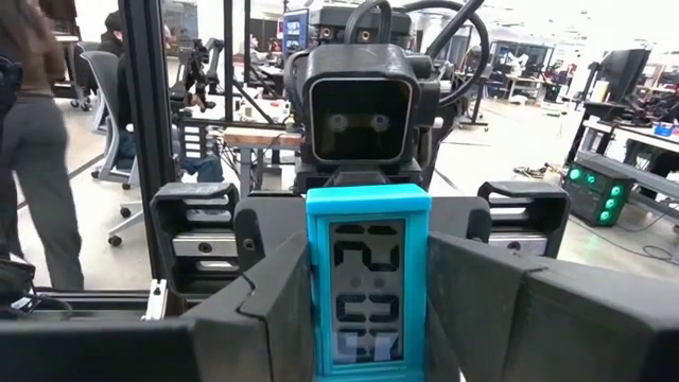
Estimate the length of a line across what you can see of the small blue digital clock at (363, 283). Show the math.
Real size: about 3.1 cm
Edges: (312, 283), (425, 283)
Size in pixels = 425 - 312 = 113 px
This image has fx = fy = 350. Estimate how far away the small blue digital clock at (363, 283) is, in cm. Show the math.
Depth = focal length * real size / size in pixels = 350 * 3.1 / 113 = 9.6 cm
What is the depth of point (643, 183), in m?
2.885
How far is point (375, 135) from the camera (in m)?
0.153
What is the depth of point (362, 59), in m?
0.146
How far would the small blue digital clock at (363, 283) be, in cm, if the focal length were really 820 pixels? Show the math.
Depth = focal length * real size / size in pixels = 820 * 3.1 / 113 = 22.5 cm
